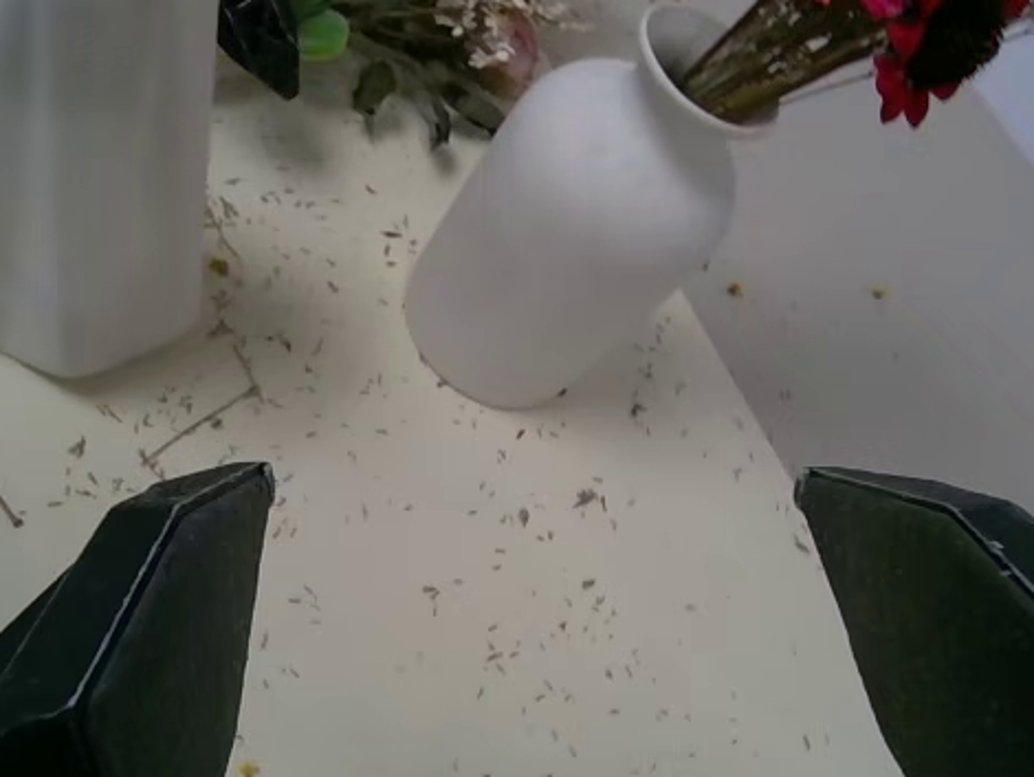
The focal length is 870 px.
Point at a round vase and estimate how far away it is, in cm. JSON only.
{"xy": [595, 205], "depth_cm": 24.5}
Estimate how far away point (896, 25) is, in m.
0.188
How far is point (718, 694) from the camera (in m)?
0.323
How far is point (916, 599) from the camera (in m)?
0.080
